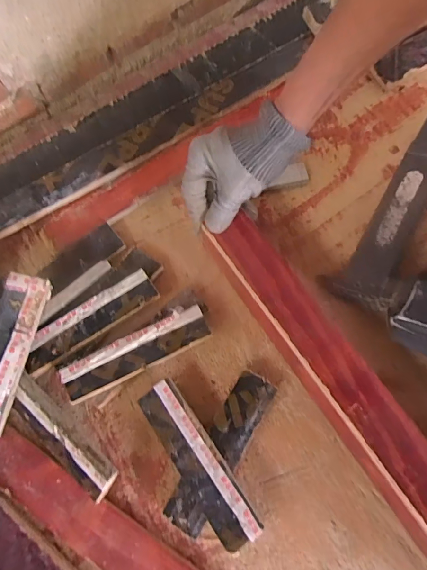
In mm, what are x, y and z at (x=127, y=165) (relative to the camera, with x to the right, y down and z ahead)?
(-112, -156, 485)

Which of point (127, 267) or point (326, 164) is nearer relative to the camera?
point (127, 267)

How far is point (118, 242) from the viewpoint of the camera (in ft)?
1.515

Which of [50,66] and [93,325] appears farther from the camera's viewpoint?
[50,66]

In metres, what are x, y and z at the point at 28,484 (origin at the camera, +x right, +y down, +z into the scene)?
(-0.186, 0.201, 0.379)

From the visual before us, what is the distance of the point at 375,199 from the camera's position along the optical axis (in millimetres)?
475

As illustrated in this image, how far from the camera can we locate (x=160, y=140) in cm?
49.2

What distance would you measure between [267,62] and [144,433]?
509mm

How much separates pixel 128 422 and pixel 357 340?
0.885ft

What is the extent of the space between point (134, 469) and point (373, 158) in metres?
0.477

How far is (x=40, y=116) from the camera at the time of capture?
0.560 metres

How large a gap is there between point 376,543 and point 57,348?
37.7 centimetres

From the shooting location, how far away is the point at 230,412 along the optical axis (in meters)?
0.390

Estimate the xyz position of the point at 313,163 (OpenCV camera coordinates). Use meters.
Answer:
(0.133, -0.162, 0.501)

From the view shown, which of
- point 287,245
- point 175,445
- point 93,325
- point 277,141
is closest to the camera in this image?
point 277,141

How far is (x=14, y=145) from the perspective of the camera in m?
0.524

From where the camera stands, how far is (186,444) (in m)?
0.374

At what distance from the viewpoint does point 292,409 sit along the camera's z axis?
40.9cm

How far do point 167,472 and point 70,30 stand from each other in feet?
1.824

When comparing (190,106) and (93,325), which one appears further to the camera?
(190,106)

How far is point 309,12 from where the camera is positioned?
1.751 ft

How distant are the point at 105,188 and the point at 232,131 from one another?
206 millimetres

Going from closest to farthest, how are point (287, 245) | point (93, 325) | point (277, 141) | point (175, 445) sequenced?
point (277, 141) < point (175, 445) < point (93, 325) < point (287, 245)
